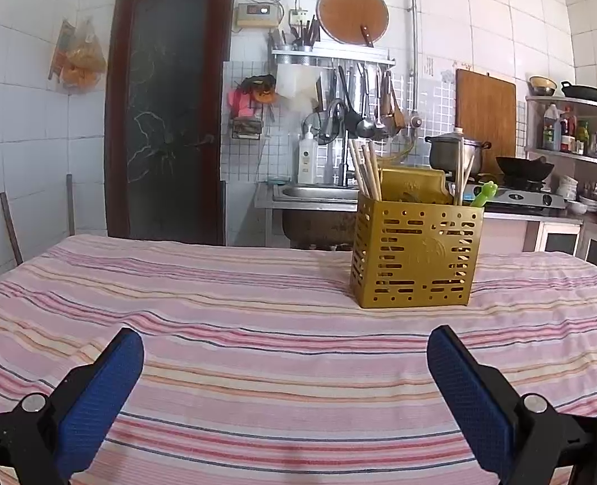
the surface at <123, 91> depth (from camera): 1.51 metres
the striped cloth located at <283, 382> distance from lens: 0.26 metres
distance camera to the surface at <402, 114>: 1.58 metres
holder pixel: <415, 258>
